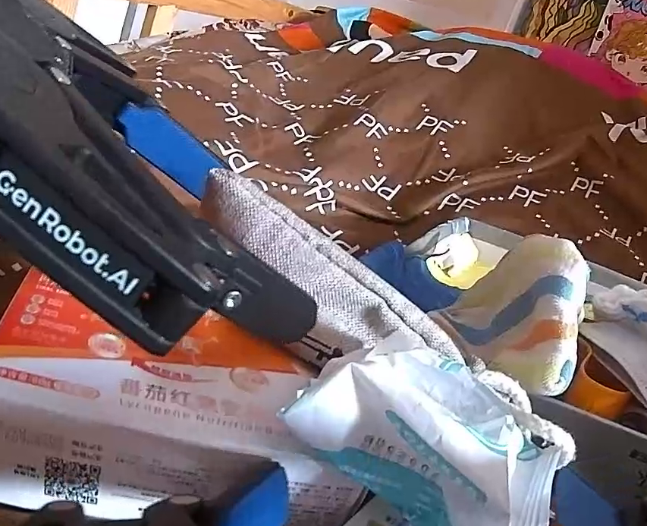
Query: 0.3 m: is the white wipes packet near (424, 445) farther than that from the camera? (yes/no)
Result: no
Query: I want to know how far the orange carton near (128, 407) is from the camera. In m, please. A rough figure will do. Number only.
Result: 0.15
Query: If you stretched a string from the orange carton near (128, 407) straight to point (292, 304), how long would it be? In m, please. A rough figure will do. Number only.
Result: 0.06
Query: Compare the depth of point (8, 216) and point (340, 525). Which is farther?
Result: point (340, 525)
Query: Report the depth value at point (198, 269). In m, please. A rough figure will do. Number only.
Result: 0.12
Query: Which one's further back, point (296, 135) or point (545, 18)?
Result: point (545, 18)
